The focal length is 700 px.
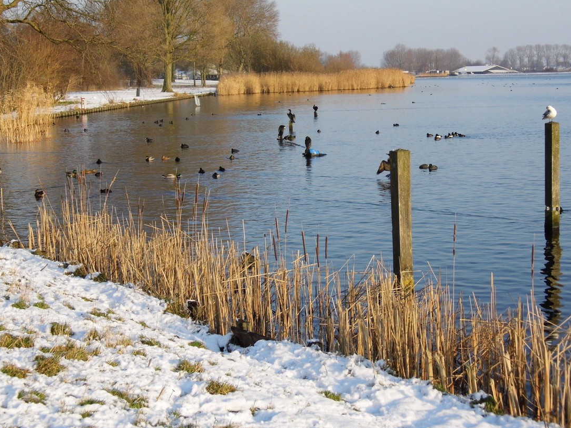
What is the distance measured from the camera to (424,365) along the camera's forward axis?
17.7 feet

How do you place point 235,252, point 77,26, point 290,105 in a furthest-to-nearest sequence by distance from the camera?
1. point 290,105
2. point 77,26
3. point 235,252

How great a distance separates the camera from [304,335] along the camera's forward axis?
6.83 m

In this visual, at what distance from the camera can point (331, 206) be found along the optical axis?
560 inches

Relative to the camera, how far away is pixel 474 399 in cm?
490

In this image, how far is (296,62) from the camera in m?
70.9

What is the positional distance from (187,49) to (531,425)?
58.3m

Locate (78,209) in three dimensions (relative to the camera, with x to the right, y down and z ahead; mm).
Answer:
(-3605, -73, 12144)

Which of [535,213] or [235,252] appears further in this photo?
[535,213]

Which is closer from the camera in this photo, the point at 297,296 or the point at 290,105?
the point at 297,296

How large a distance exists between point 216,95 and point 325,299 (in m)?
55.5

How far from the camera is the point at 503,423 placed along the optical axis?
4.56 metres

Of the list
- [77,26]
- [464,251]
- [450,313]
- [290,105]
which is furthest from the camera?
[290,105]

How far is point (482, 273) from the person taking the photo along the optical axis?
9.40m

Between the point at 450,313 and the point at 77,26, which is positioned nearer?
the point at 450,313

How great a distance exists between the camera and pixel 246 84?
62.4 m

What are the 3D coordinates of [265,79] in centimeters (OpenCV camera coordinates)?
(-182, -1229, 6373)

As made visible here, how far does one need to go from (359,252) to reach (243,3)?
228 ft

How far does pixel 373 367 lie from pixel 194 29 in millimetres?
54572

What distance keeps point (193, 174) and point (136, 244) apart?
34.5 feet

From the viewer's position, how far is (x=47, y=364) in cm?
471

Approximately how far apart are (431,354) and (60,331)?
9.48 ft

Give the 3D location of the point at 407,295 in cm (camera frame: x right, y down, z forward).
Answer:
(109, 73, 630)
